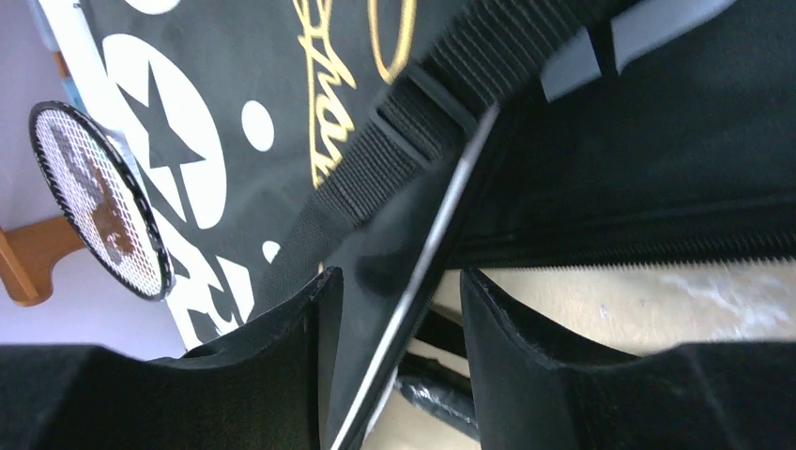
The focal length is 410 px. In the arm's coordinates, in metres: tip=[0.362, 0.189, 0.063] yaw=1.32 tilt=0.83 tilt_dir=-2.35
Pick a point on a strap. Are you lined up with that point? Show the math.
Strap: pixel (493, 49)
Where the gripper would land if lowered straight down: (401, 273)
Gap right in the picture ≈ 0.027 m
Gap up in the picture ≈ 0.077 m
Picture right, in the arm's axes = (cos(yaw), sin(yaw)) = (cos(1.32), sin(1.32)) = (0.248, 0.969)
Picture up, in the arm's axes = (-sin(yaw), cos(yaw)) = (-0.969, 0.248)
Move = gap right × picture right + gap up × picture up = 0.027 × (0.248, 0.969) + 0.077 × (-0.969, 0.248) = (-0.068, 0.045) m
Target = tip + move = (0.362, 0.189) + (-0.068, 0.045) = (0.294, 0.234) m
Distance to move = √((-0.068)² + 0.045²) = 0.082 m
Lined up (within 0.02 m)? 0.082 ≥ 0.02, so no
